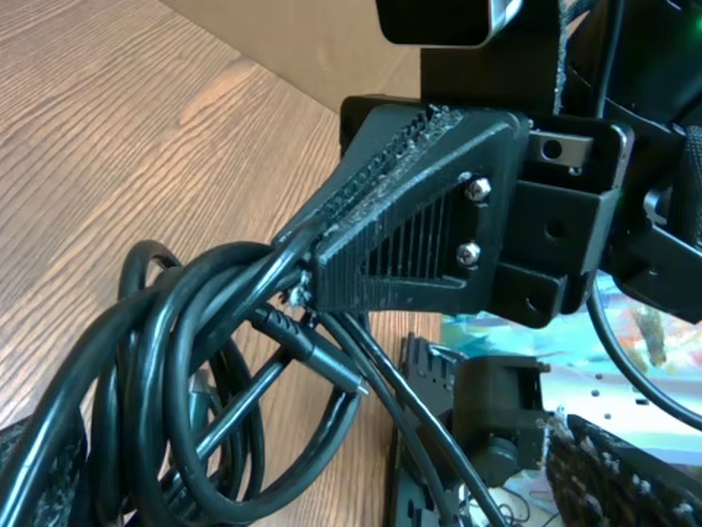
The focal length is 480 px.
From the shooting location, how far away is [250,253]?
0.105 meters

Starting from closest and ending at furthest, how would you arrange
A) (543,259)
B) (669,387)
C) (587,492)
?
(587,492), (543,259), (669,387)

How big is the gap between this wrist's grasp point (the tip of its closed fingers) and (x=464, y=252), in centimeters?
7.9

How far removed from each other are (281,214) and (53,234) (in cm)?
26.1

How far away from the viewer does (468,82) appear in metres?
0.168

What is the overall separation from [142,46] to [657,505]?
74.9 cm

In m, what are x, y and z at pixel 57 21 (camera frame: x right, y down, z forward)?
(-0.376, -0.310, 0.582)

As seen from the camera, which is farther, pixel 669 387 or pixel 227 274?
pixel 669 387

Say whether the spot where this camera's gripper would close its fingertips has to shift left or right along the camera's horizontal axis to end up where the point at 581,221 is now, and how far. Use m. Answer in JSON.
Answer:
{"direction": "right", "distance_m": 0.077}

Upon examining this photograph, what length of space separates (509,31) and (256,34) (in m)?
0.704

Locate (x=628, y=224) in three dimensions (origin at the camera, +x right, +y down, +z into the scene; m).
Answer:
(0.126, -0.018, 0.224)

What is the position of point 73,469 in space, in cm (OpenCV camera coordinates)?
(-4.9, 3.6, 8.1)

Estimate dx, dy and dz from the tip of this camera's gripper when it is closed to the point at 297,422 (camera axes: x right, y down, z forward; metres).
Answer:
(-0.044, 0.115, 0.348)

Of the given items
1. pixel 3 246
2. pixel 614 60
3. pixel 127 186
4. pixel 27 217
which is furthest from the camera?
pixel 127 186

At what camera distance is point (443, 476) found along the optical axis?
413 millimetres

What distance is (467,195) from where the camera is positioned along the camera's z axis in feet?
0.468

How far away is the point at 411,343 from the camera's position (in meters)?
0.570

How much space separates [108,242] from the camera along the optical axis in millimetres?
443

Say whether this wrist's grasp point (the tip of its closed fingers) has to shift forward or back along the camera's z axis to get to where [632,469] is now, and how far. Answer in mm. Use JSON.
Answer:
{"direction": "back", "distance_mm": 21}

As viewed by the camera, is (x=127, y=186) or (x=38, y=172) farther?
(x=127, y=186)

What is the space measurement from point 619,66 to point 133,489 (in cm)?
22.0

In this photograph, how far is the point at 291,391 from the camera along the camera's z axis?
0.459 metres

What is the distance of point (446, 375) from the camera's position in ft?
1.849

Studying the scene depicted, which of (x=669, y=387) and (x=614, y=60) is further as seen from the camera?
(x=669, y=387)

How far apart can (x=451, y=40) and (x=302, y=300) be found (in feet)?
0.322

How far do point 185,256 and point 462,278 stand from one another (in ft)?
1.270

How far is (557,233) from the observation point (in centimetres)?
15.5
